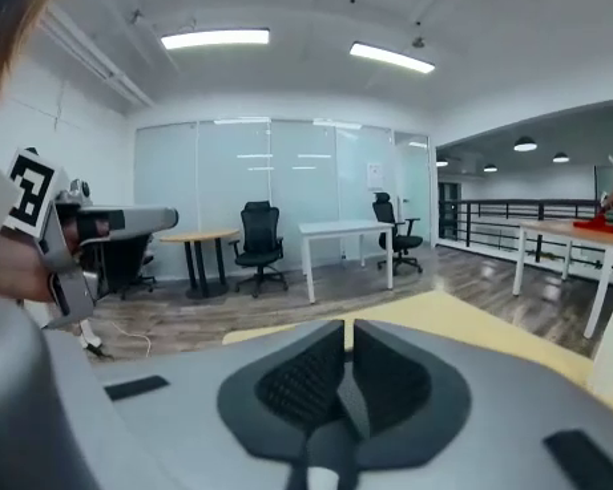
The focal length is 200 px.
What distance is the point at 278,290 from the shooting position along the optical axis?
7.944 ft

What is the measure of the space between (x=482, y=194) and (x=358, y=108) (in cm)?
453.9

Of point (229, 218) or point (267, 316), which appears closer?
point (267, 316)

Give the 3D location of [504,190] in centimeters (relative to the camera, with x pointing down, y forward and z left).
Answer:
(-134.5, 355.8, -512.6)

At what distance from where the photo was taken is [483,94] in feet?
5.99

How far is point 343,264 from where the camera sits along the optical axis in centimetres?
310.1

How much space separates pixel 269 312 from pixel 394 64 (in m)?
4.09

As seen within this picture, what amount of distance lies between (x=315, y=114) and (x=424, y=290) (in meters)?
2.99

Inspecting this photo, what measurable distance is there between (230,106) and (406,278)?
354.5 centimetres

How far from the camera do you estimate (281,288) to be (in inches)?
96.63

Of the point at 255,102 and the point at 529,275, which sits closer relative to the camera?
the point at 529,275

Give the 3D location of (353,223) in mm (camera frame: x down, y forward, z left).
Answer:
(-258, 2399, -564)

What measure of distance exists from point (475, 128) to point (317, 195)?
2.87 meters

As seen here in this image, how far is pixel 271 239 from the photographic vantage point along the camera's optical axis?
268.7cm

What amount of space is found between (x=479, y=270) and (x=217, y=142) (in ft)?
13.60

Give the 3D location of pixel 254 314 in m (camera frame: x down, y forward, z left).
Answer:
(0.656, 1.923, 0.502)

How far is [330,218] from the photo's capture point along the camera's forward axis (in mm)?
3116

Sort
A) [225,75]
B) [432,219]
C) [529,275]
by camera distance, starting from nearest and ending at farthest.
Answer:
[529,275] → [225,75] → [432,219]

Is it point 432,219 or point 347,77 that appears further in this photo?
point 432,219

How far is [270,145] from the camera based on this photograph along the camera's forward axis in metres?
2.85

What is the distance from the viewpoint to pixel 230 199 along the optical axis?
9.541ft

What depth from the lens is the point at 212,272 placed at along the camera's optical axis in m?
2.94

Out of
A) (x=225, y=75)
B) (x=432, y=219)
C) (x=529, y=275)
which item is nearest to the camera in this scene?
(x=529, y=275)
